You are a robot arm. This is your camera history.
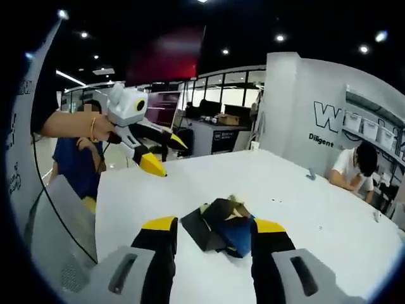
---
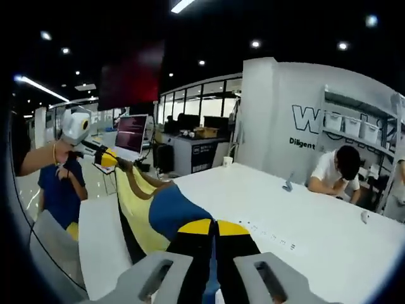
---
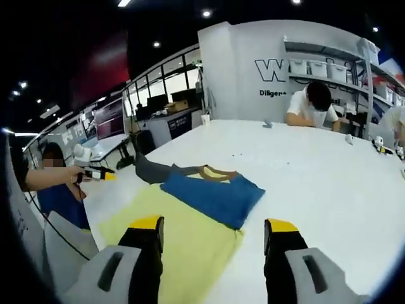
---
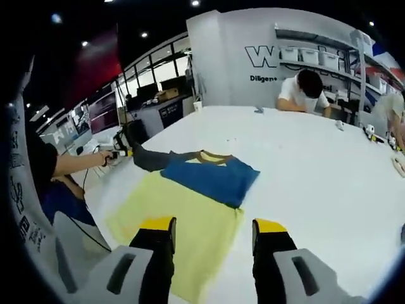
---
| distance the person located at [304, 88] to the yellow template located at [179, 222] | 3.7 ft. |
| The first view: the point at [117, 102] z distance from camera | 0.6 ft. |
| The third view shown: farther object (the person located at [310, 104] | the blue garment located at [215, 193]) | The person. |
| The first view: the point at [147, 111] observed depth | 2.7 ft. |
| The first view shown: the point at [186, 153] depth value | 9.0 ft. |
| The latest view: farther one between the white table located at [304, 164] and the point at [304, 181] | The white table located at [304, 164]. |
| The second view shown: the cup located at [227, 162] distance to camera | 3.3 ft. |
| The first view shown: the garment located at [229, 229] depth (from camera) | 0.9 ft. |
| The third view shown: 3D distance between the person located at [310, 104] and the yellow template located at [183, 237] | 3.8 ft. |
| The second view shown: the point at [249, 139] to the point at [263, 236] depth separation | 7.3 ft. |
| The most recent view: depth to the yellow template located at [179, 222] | 1.0 ft. |
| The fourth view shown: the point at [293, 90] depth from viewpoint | 2.7 ft. |
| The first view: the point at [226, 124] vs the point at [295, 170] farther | The point at [226, 124]. |
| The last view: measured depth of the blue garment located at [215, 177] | 1.3 ft. |
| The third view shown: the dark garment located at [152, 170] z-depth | 1.8 ft. |
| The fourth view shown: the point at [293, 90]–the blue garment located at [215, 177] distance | 3.3 ft. |
